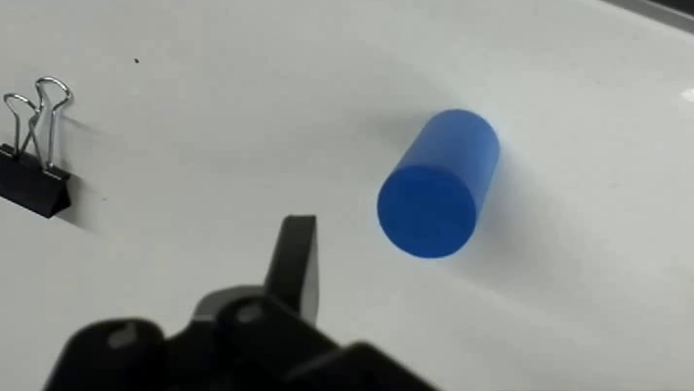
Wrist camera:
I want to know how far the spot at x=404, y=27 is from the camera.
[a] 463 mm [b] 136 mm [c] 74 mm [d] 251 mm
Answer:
d
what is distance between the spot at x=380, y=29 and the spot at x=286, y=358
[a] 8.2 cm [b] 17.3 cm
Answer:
b
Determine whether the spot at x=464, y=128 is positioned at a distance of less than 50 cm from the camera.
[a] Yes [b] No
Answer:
a
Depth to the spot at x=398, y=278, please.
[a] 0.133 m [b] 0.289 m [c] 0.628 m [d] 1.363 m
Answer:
b
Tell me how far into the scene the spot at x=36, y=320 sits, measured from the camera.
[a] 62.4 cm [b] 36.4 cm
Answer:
b
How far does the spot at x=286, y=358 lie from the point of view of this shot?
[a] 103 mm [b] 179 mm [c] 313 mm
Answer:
a
